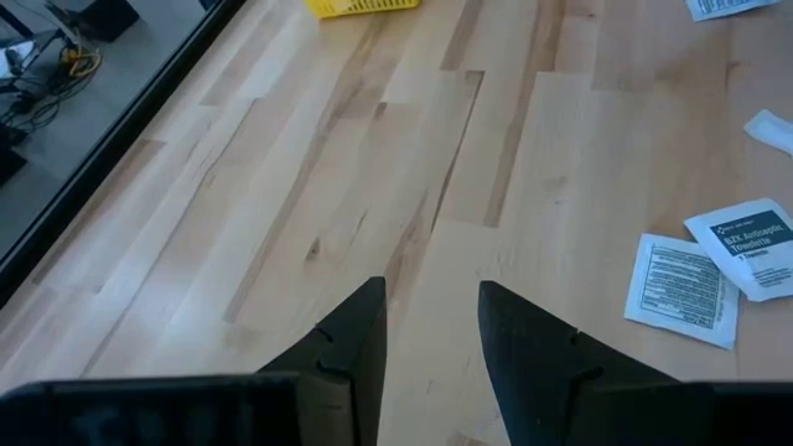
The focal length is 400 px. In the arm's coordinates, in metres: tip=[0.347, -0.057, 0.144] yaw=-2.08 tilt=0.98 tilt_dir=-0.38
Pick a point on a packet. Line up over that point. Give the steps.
Packet: pixel (741, 233)
Going straight down, the gripper lands at: (464, 403)
Offset right in the picture ≈ 0.165 m
Offset up in the picture ≈ 0.080 m
Picture right, in the arm's axes = (cos(yaw), sin(yaw)) = (cos(-2.08), sin(-2.08)) = (-0.487, -0.873)
Picture up, in the arm's axes = (-sin(yaw), cos(yaw)) = (0.873, -0.487)
Move = offset right * picture right + offset up * picture up = 0.165 * (-0.487, -0.873) + 0.080 * (0.873, -0.487) = (-0.011, -0.183) m
Target = tip + move = (0.347, -0.057) + (-0.011, -0.183) = (0.336, -0.240) m
Length of the move = sqrt((-0.011)^2 + (-0.183)^2) = 0.183 m
Lined up before the move (within 0.02 m)? 0.183 >= 0.02, so no
